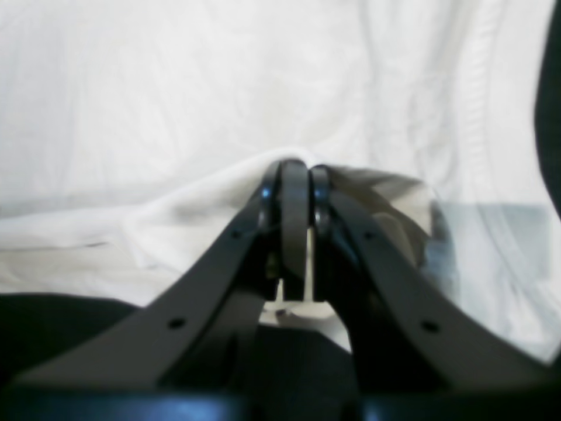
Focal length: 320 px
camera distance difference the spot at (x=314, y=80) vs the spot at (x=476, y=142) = 0.032 m
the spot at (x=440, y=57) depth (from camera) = 0.148 m
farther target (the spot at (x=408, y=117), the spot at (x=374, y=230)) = the spot at (x=408, y=117)
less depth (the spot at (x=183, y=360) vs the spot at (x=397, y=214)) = the spot at (x=183, y=360)
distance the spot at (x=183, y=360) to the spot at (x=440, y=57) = 0.165 m
